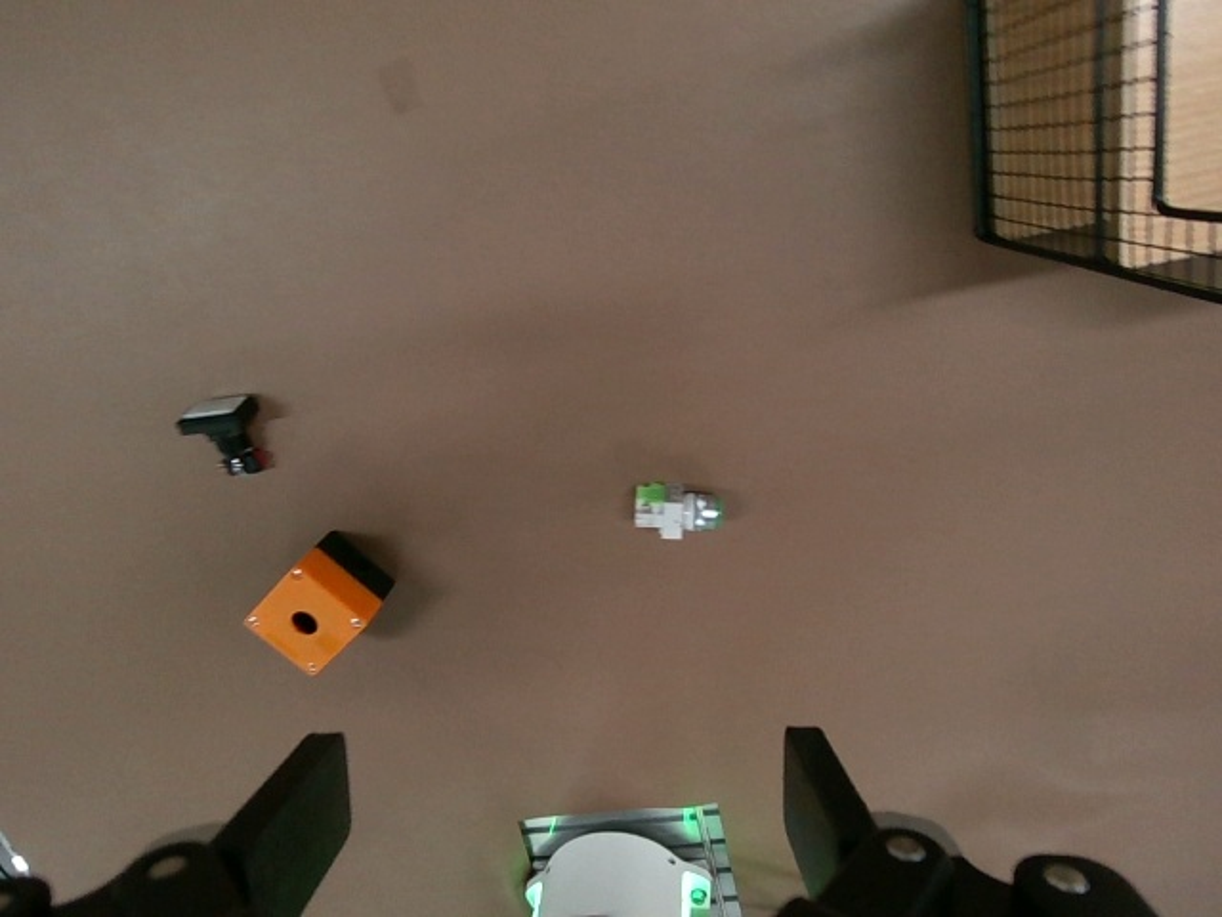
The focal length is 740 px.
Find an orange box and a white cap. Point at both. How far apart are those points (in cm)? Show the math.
Orange box: at (317, 608), depth ~ 57.2 cm
White cap: at (669, 512), depth ~ 54.4 cm
Difference across the image ~ 28.1 cm
Depth difference = 57.2 - 54.4 = 2.8 cm
Total distance = sqrt(difference across the image**2 + depth difference**2) = sqrt(28.1**2 + 2.8**2) = 28.2 cm
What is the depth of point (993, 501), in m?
0.551
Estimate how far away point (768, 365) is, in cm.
52.9
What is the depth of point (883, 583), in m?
0.586
